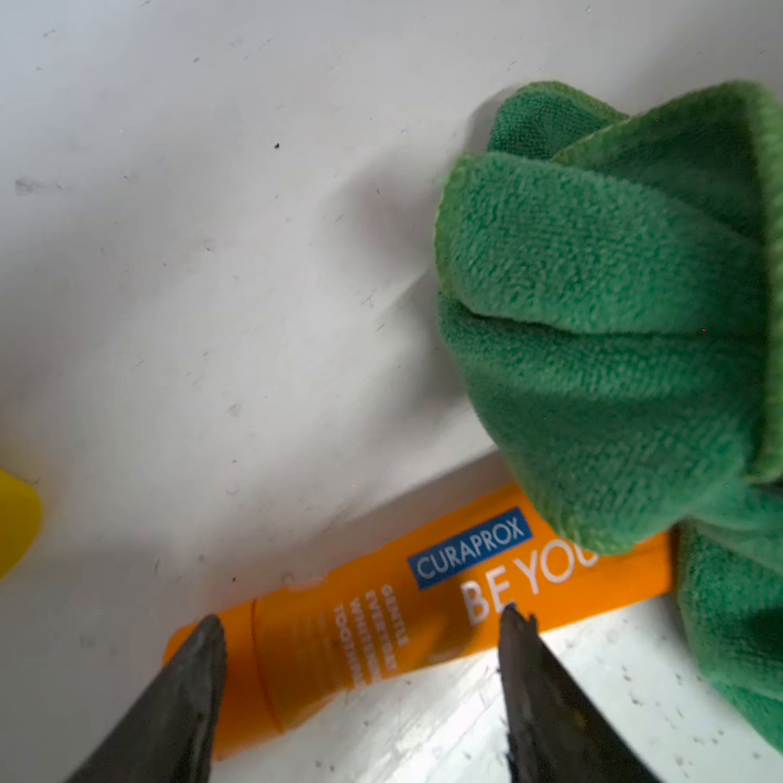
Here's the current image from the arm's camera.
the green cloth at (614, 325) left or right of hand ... right
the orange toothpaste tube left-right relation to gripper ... right
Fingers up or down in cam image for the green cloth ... up
